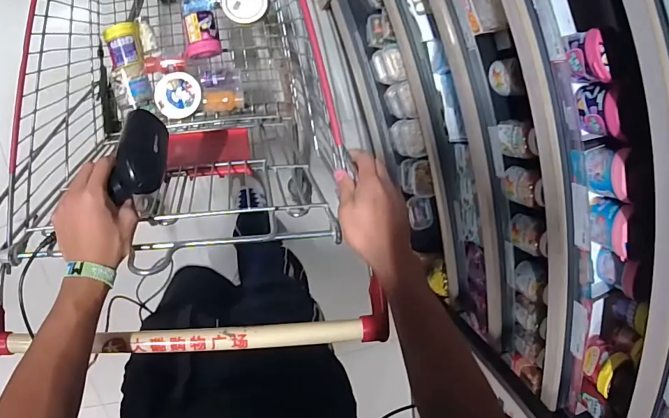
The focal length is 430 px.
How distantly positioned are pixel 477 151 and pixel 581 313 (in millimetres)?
345

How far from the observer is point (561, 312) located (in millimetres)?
609

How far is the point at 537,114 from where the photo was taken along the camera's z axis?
1.844 ft

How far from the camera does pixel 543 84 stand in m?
0.535

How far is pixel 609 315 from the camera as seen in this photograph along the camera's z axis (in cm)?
62.8

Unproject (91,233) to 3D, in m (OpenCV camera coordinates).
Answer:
(-0.247, 0.021, 0.392)

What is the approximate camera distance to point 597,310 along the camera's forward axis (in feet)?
2.033

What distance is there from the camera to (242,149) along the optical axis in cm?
69.4

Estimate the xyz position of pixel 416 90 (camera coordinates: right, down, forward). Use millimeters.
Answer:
(203, -279, 985)

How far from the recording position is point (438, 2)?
0.718 metres

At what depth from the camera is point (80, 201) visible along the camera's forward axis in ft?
1.268

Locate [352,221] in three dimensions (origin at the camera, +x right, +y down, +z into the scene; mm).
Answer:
(20, 13, 478)

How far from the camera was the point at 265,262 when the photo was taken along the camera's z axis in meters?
0.939

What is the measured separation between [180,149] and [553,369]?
2.459ft
